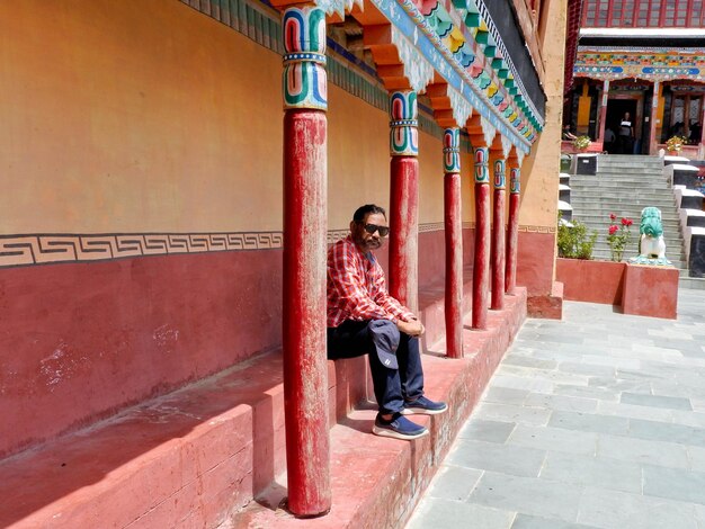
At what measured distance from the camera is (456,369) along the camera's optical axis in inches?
222

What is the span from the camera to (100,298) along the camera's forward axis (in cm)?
293

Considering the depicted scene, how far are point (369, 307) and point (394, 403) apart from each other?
1.95 ft

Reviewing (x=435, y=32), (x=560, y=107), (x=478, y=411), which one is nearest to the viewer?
(x=435, y=32)

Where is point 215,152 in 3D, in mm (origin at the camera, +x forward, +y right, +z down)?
(3826, -790, -647)

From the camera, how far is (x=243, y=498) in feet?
10.2

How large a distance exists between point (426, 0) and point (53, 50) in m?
2.63

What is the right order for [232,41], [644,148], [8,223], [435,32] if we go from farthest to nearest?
[644,148]
[435,32]
[232,41]
[8,223]

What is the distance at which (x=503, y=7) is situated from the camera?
6.55 meters

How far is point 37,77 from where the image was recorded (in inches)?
101

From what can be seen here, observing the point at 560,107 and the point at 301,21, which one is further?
the point at 560,107

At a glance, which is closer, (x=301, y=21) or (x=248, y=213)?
(x=301, y=21)

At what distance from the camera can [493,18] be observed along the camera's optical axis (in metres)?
6.12

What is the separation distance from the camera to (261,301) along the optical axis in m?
4.41

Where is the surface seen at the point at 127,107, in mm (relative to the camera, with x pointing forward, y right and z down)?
(3068, -1040, -727)

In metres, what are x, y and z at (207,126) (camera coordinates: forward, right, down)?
(3.73, -0.81, -0.78)

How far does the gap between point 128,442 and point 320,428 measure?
32.1 inches

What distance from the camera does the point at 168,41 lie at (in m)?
3.36

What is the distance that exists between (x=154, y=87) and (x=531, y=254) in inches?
372

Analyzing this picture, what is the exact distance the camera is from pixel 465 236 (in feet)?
40.3

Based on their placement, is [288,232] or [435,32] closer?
[288,232]

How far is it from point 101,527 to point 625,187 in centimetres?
1972

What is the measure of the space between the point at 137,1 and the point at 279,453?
7.71 feet
